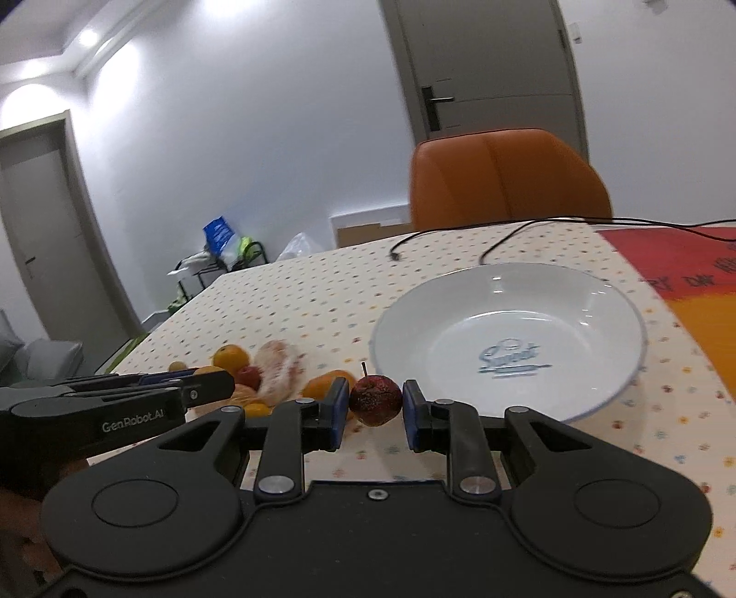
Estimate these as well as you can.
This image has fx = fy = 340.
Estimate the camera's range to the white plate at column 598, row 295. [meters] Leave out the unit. 0.247
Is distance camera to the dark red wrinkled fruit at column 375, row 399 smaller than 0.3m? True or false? True.
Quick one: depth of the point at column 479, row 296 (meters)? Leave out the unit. 0.312
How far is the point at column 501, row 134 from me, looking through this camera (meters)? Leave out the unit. 0.679
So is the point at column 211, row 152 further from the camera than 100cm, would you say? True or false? True.
